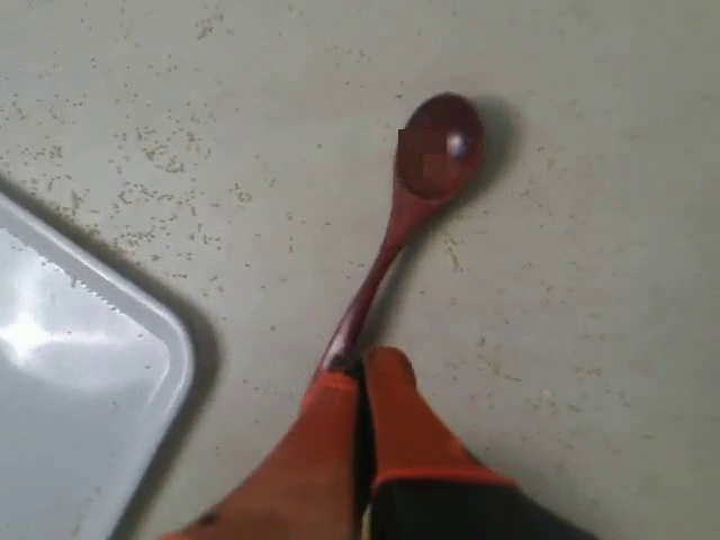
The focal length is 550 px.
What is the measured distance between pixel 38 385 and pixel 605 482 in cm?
29.2

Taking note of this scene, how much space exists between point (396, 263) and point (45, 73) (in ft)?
0.756

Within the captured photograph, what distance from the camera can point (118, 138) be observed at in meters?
0.306

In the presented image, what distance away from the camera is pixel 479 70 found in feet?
0.862

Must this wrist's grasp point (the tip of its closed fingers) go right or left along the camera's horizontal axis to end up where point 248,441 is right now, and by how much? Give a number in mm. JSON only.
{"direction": "left", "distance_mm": 57}

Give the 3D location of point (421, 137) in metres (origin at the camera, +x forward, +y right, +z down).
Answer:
(0.254, 0.029, -0.050)

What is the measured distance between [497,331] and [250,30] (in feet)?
0.647

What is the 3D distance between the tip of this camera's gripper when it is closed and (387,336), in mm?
147

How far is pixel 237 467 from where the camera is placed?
28.1cm

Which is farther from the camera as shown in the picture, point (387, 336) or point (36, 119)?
point (36, 119)

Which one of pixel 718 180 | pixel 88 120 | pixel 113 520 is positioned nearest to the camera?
pixel 718 180

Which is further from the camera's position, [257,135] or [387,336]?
[257,135]

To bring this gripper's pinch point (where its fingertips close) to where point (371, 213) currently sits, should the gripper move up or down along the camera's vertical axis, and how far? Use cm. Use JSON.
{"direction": "up", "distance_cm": 5.0}

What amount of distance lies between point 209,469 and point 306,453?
0.763 ft

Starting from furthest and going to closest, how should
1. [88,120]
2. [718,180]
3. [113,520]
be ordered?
[88,120] → [113,520] → [718,180]

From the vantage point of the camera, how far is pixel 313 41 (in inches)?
11.14

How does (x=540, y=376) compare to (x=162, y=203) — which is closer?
(x=540, y=376)

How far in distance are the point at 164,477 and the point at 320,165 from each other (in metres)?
0.181

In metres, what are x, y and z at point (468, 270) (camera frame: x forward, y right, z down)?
(0.259, 0.051, 0.011)

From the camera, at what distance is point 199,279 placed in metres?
0.290

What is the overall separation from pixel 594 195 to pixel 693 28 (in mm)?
83

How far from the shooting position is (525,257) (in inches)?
9.97

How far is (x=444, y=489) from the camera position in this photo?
0.070 metres

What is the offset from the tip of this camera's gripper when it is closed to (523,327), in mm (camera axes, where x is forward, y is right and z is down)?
(132, 73, 3)

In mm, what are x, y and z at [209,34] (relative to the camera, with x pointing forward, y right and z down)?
(297, -79, -113)

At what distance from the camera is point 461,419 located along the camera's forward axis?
25.6 cm

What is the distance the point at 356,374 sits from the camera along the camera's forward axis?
0.107m
